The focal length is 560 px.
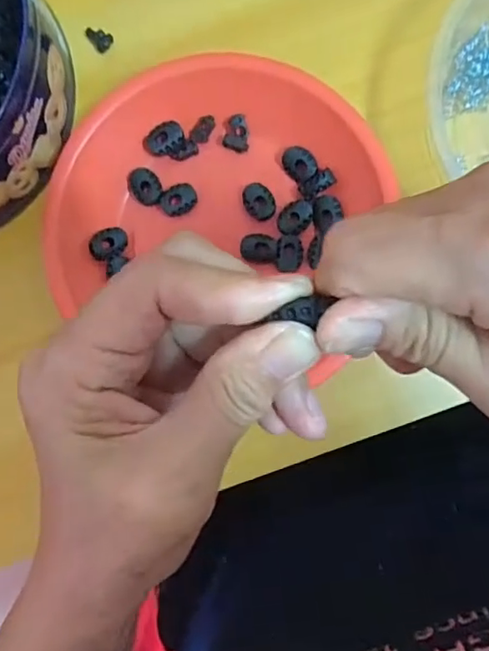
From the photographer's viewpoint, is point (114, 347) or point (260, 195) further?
point (260, 195)

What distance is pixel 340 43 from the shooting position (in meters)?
0.335

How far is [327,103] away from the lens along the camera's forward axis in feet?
1.023

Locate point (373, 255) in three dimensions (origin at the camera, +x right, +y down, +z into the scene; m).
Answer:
(0.034, -0.018, 0.146)

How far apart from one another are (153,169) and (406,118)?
0.154 metres

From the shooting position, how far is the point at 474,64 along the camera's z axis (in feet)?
1.047

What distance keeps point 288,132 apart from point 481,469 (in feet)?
0.797

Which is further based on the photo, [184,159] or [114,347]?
[184,159]

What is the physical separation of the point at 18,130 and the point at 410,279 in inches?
9.15

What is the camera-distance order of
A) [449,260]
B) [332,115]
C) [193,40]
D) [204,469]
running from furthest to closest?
[193,40]
[332,115]
[204,469]
[449,260]

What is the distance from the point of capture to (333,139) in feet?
1.038

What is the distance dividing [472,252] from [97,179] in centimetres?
24.6

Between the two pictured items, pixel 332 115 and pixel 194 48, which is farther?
pixel 194 48

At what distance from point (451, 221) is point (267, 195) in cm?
19.7

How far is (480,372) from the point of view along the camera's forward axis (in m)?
0.152

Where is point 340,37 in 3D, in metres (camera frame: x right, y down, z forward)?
(0.058, -0.175, 0.335)

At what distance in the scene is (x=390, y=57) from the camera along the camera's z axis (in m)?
0.328

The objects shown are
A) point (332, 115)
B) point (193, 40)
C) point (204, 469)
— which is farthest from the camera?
point (193, 40)

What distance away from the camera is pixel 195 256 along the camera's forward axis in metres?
0.171

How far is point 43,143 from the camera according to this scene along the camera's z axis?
12.35 inches

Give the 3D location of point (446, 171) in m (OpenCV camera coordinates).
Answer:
(0.115, -0.088, 0.317)

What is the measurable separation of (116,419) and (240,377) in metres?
0.038

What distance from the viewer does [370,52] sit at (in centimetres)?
33.2
